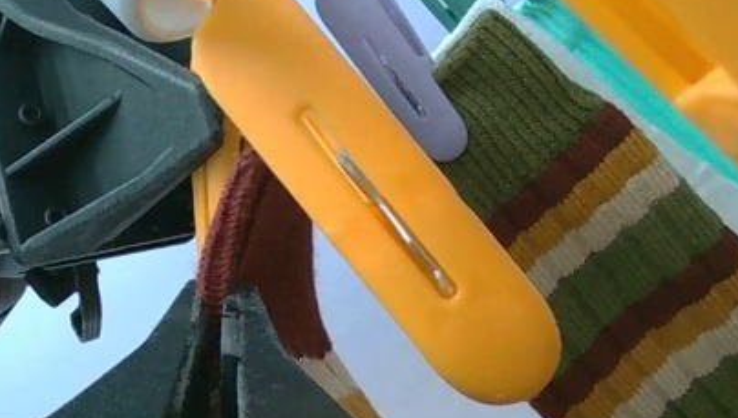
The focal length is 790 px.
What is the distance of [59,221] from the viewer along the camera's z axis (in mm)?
188

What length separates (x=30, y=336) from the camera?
752 mm

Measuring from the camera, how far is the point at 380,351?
2.586 feet

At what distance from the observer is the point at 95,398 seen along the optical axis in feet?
0.288

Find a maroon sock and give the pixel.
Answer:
(276, 256)

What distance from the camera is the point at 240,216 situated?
0.150 m

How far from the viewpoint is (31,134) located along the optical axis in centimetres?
19.9

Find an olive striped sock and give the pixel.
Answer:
(622,243)

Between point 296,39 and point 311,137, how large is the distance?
2.0cm

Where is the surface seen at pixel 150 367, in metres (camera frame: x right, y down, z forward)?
(-0.028, 0.020, 0.098)

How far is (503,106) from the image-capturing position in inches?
8.19

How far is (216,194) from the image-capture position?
16.6 cm

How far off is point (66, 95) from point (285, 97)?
8.4cm

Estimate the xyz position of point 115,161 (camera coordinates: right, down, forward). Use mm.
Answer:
(-61, -11, 183)

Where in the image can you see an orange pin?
(364,207)
